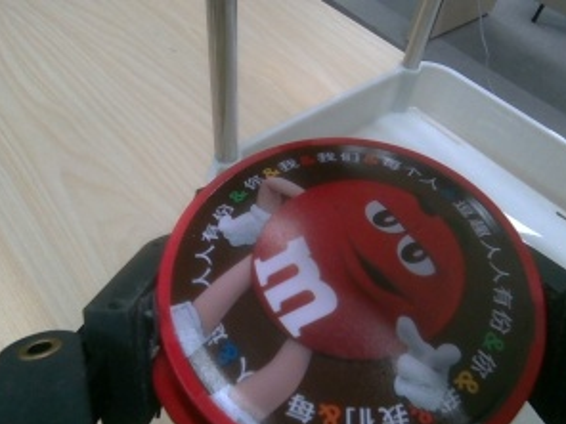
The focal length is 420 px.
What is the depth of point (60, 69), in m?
0.370
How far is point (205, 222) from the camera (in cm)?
8.0
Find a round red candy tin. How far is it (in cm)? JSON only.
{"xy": [348, 291], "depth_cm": 7.4}
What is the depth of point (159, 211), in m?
0.290
